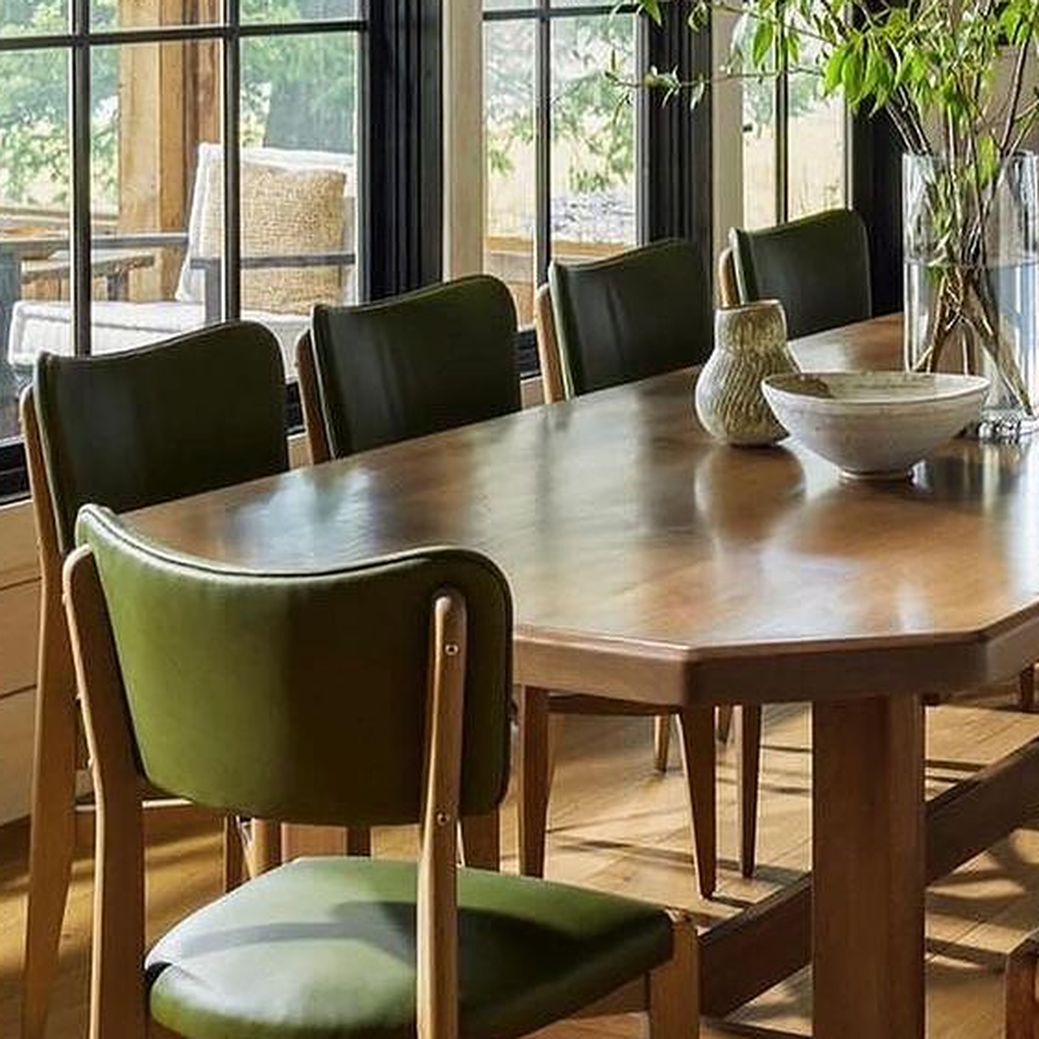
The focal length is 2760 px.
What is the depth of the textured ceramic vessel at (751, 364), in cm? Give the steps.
Edge pixels: (759, 301), (733, 448)
Actual span ≈ 18.4 cm
Apparent span = √((759 - 733)² + (448 - 301)²) = 149 px
Depth = focal length × actual span / apparent span = 2760 × 18.4 / 149 = 340.8 cm
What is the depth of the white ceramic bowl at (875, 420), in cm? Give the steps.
Edge pixels: (765, 399), (987, 399)
Actual span ≈ 25.5 cm
Apparent span = 987 - 765 = 222 px
Depth = focal length × actual span / apparent span = 2760 × 25.5 / 222 = 317.0 cm
